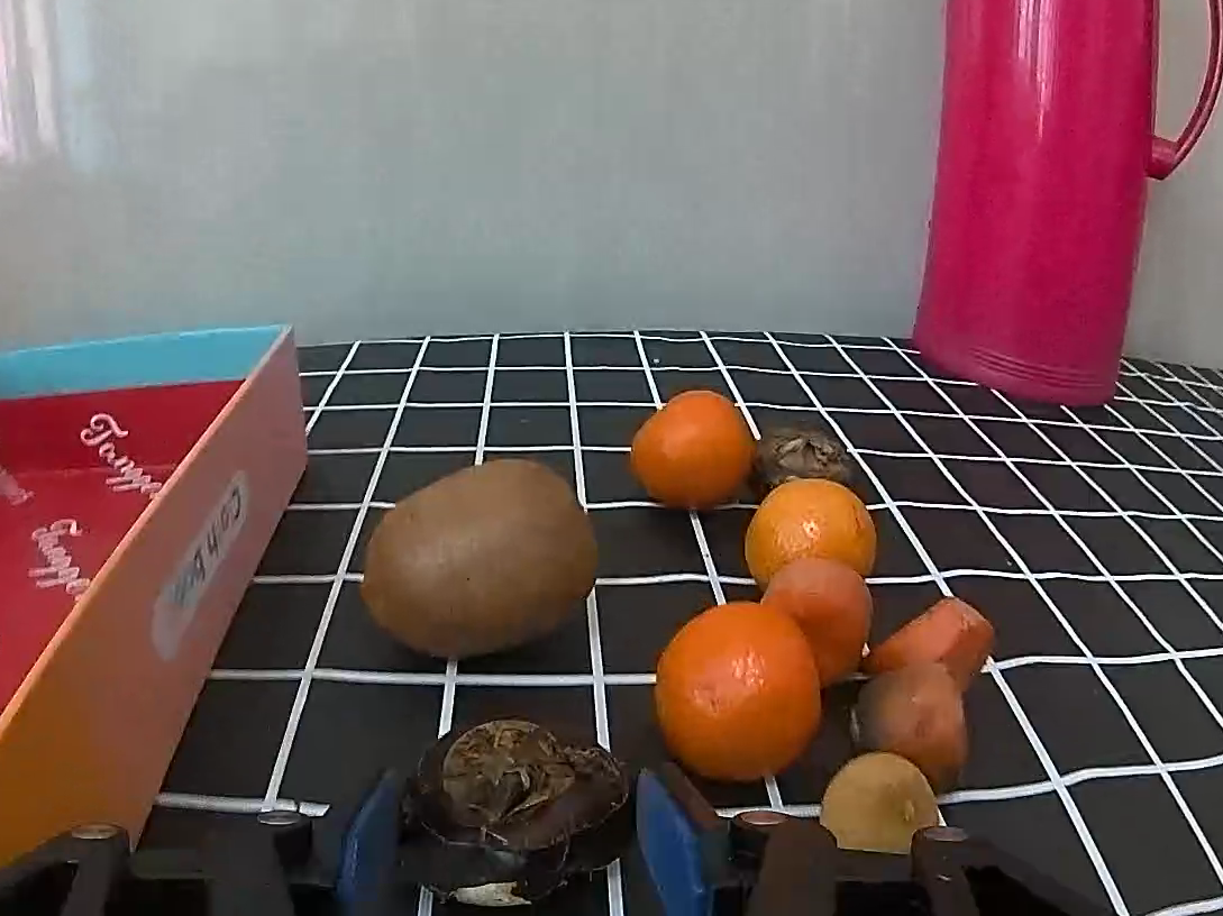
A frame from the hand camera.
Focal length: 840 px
Question: Let me know the depth of the kiwi at pixel [480, 562]. I need it in centimetres.
Answer: 21.1 cm

Question: the depth at the tall pink flask at pixel [1048, 127]? I need it in centimetres.
Answer: 33.0 cm

Question: How wide does the kiwi at pixel [480, 562] measure? I need it in centimetres.
Answer: 6.3 cm

